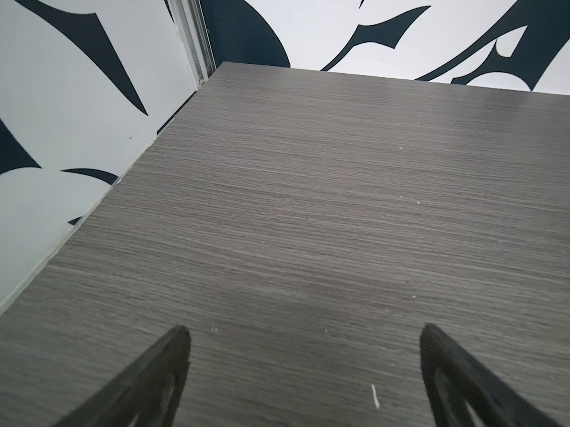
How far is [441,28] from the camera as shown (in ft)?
1.065

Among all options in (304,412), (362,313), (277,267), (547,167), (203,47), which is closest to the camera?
(304,412)

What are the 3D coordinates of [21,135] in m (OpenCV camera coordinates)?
(-0.229, -0.064, 0.218)

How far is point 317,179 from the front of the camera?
235 millimetres

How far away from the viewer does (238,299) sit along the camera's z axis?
16.6cm

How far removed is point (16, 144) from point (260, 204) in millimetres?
215

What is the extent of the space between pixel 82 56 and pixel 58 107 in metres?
0.056

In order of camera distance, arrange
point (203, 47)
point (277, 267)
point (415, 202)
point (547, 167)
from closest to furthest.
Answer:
1. point (277, 267)
2. point (415, 202)
3. point (547, 167)
4. point (203, 47)

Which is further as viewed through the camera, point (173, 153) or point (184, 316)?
point (173, 153)

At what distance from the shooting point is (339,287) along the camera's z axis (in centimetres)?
16.7

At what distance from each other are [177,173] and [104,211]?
0.070 m

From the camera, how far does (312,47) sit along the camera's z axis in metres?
0.379

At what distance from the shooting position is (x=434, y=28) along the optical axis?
32.7cm

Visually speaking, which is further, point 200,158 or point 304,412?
point 200,158

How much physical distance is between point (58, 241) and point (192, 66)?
29.8cm

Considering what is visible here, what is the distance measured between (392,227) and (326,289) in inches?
3.05

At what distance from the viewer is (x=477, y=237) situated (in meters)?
0.186

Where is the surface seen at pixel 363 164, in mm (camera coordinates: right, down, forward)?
(82, -47, 245)

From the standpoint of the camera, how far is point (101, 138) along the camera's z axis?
284mm

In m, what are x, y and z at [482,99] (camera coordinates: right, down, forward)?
(0.282, -0.152, 0.325)

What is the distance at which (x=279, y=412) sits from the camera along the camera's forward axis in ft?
0.419

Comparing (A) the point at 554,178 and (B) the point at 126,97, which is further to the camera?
(B) the point at 126,97

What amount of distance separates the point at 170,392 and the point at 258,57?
1.450ft
